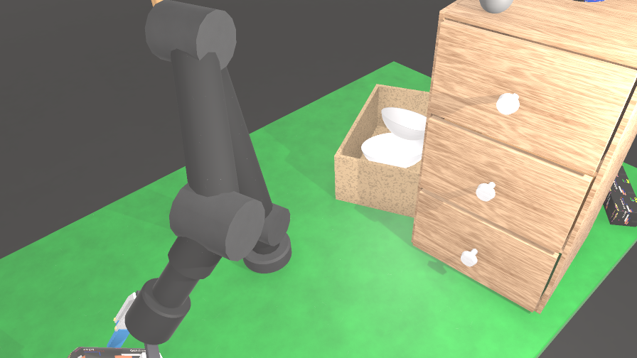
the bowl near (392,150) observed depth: 112.2 centimeters
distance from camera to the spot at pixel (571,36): 56.8 centimeters
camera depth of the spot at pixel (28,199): 200.2 centimeters
